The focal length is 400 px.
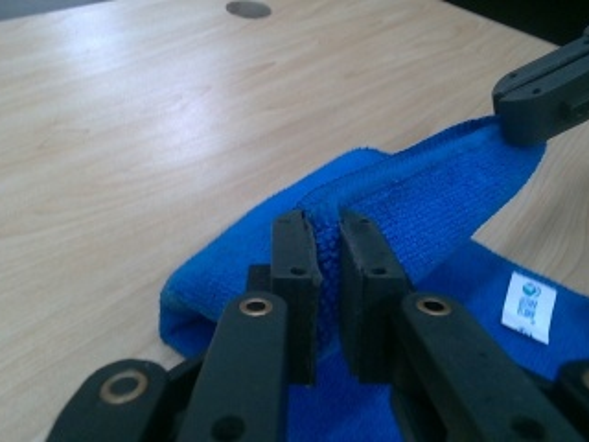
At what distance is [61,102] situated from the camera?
0.271m

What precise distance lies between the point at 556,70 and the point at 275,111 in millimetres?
186

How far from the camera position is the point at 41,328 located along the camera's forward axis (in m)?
0.164

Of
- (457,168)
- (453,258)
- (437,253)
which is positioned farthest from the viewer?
(453,258)

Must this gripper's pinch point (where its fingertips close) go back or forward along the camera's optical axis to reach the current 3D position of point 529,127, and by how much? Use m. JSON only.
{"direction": "forward", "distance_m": 0.037}

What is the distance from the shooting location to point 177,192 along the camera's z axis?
0.229 metres

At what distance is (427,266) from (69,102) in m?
0.269

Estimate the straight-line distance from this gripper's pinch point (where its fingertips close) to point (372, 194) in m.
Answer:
0.025

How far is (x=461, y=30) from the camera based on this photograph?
1.531ft

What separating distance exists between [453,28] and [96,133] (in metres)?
0.412

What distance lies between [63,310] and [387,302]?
15.4cm

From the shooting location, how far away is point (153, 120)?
0.272m

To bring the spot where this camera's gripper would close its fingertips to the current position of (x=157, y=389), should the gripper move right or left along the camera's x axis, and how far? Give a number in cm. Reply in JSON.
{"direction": "left", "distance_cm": 2.4}

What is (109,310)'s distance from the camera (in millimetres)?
174

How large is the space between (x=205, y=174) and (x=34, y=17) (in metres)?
0.262

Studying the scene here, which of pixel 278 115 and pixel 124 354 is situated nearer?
pixel 124 354

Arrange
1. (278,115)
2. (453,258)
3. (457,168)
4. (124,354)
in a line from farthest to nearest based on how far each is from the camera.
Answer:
(278,115)
(453,258)
(124,354)
(457,168)

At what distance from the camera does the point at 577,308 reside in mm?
197

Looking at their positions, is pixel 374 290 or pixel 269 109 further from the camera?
pixel 269 109

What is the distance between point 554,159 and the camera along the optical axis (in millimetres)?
308

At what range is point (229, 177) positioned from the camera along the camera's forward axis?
244mm

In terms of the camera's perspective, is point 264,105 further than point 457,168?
Yes

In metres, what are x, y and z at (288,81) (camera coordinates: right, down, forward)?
(-0.006, -0.115, 0.331)

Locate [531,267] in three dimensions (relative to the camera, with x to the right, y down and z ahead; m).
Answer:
(0.133, 0.026, 0.229)

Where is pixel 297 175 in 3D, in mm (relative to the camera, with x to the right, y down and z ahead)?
(1, -29, 253)

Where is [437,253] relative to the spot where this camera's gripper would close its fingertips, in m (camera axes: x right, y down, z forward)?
(0.036, 0.002, 0.004)

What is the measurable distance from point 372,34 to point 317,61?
0.101m
